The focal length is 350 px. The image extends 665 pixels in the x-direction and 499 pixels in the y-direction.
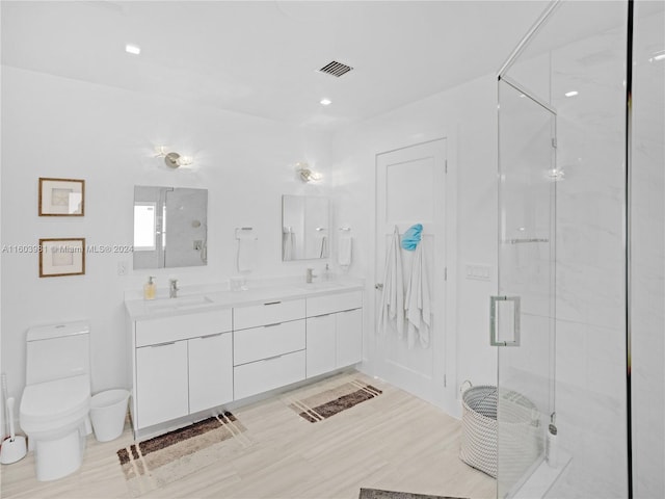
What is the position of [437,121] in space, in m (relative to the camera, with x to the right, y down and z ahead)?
(0.85, -1.04, 2.86)

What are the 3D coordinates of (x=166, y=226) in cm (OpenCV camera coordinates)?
(-138, -19, 294)

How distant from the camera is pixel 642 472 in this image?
5.05 feet

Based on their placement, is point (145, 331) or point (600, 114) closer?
point (600, 114)

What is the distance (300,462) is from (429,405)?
1.22m

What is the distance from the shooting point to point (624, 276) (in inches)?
47.7

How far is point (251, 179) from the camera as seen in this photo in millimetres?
3398

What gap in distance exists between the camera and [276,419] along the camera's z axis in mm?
2678

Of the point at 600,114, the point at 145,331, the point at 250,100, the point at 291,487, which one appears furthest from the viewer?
the point at 250,100

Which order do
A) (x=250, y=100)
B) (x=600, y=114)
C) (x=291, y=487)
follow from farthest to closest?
1. (x=250, y=100)
2. (x=291, y=487)
3. (x=600, y=114)

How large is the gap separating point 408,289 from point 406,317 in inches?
9.9

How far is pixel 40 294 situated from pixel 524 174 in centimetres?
316

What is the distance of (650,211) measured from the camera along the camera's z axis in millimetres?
1477

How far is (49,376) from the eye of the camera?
2.36m

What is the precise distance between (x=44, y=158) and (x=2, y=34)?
768mm

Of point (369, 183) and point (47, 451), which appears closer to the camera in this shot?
point (47, 451)

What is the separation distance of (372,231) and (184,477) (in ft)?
7.89

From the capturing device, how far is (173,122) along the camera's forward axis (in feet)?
9.73

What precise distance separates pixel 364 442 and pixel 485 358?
105 centimetres

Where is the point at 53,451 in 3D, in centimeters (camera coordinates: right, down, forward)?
(-159, 115, 201)

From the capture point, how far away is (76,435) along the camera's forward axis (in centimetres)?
213

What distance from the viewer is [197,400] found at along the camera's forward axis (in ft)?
8.48
